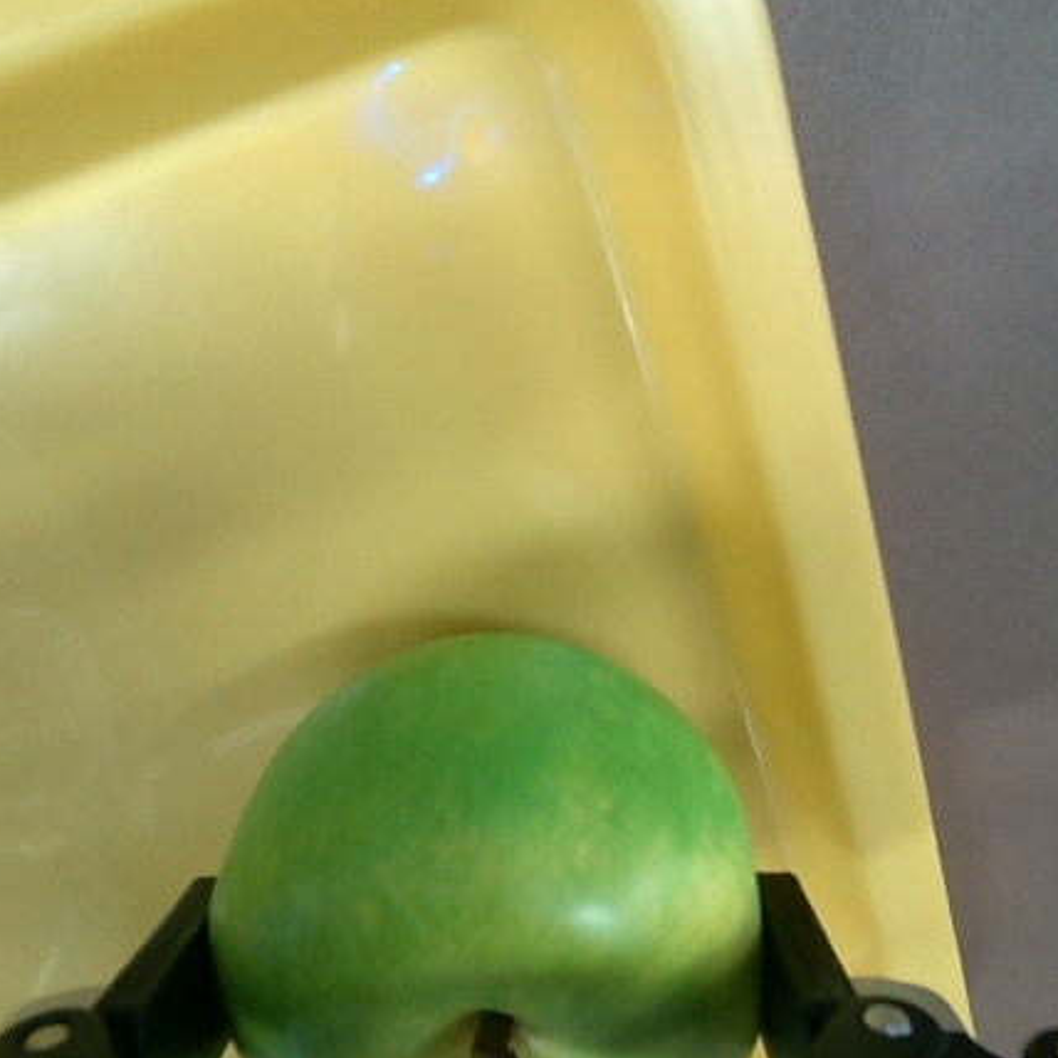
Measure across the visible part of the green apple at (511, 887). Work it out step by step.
Physical size ≈ 7.3 cm
Edge pixels: (216, 887), (757, 887)
Size in pixels = 757 - 216 = 541 px
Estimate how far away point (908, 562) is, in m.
0.18
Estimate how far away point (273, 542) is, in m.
0.16
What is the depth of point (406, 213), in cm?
14.3
